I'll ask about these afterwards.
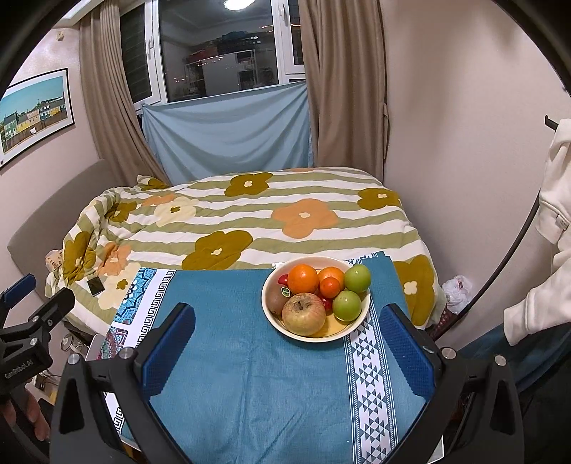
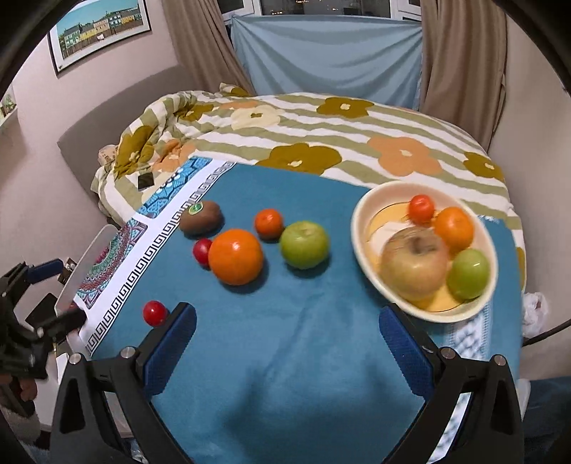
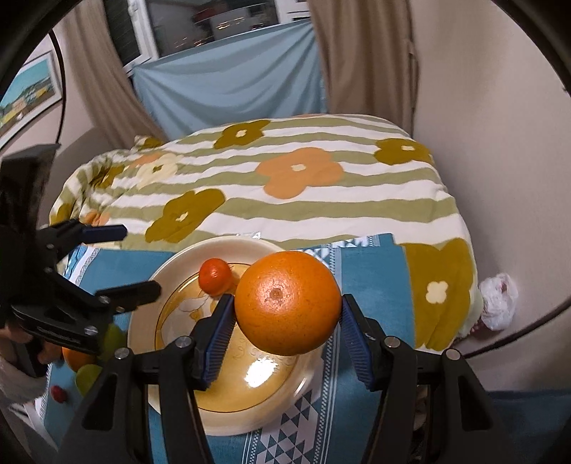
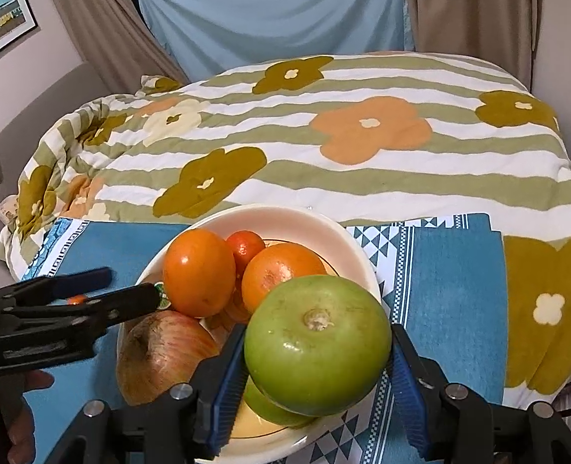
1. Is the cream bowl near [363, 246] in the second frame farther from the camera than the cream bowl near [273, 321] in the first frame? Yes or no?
no
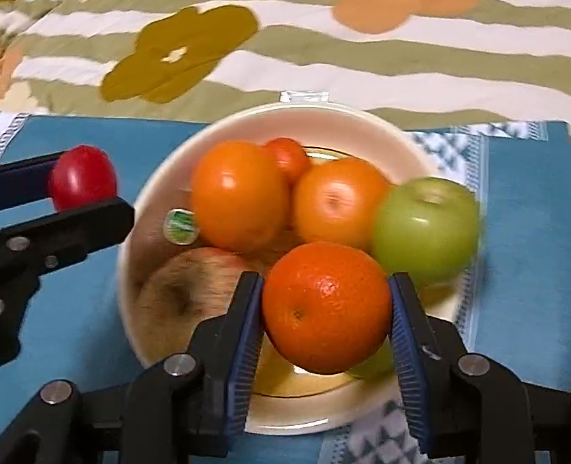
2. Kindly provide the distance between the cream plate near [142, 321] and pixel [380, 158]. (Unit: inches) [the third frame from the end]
30.2 inches
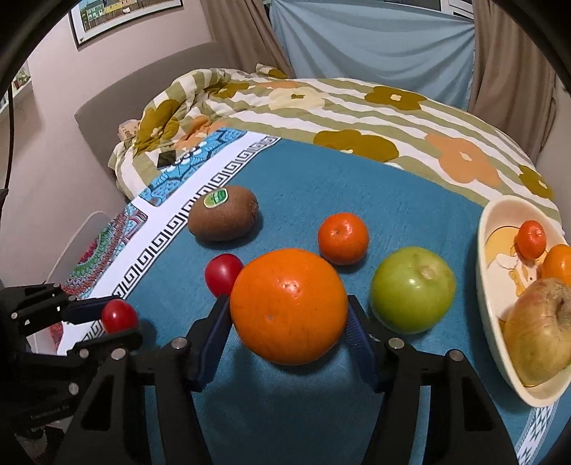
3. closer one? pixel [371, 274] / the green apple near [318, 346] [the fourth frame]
the green apple near [318, 346]
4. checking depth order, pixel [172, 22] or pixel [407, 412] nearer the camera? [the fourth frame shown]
pixel [407, 412]
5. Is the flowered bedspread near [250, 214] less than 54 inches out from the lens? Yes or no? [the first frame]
yes
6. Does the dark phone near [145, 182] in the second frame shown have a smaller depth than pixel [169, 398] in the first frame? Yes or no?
no
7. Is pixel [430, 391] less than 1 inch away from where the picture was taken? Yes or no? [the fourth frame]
no
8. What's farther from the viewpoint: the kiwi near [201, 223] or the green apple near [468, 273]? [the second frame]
the kiwi
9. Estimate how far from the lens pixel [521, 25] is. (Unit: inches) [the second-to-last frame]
20.1 inches
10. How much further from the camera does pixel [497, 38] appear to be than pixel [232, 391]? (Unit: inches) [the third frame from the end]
29.2 inches
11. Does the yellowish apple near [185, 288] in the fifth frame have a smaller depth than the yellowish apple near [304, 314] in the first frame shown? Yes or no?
yes
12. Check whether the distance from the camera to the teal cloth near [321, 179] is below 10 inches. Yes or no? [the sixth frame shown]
yes
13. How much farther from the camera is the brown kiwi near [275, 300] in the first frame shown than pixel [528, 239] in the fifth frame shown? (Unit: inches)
6.1 inches
